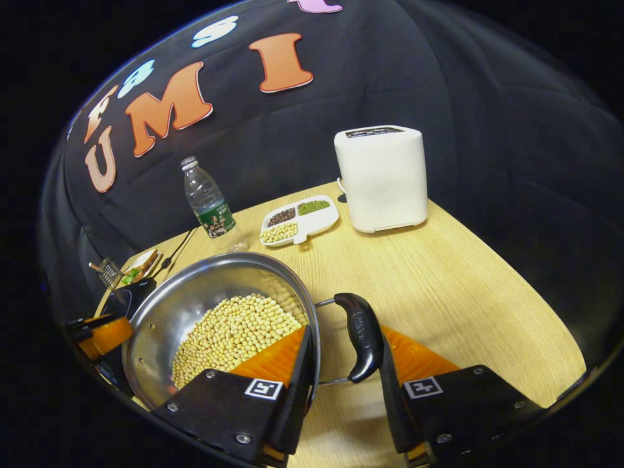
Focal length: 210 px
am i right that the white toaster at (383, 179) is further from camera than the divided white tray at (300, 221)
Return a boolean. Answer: False
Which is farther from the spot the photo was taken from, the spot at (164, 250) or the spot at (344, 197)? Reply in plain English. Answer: The spot at (164, 250), it's more distant.
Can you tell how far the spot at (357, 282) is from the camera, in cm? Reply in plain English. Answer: The camera is 24.2 cm from the spot at (357, 282).
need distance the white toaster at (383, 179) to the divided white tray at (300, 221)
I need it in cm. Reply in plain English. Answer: About 19.0 cm apart.
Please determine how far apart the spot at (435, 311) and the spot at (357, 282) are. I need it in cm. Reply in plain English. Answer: The distance is about 10.2 cm.
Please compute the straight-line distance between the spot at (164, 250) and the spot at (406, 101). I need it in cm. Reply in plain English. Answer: Just about 93.9 cm.
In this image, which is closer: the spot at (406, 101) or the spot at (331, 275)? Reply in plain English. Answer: Looks like the spot at (331, 275).
